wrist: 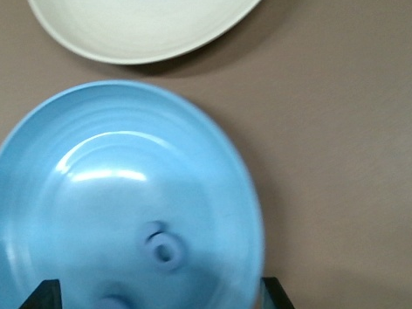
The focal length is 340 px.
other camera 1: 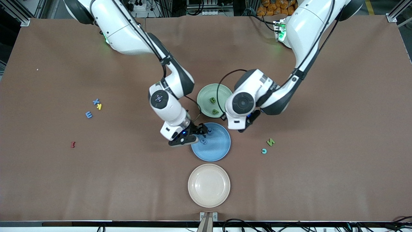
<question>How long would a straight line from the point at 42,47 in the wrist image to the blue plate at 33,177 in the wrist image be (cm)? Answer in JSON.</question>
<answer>{"result_cm": 10.8}</answer>
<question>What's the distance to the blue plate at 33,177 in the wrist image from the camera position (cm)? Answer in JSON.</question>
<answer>{"result_cm": 23.1}</answer>
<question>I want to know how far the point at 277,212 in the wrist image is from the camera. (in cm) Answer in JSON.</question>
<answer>{"result_cm": 20.7}</answer>
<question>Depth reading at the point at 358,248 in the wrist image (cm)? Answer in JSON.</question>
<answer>{"result_cm": 19.6}</answer>
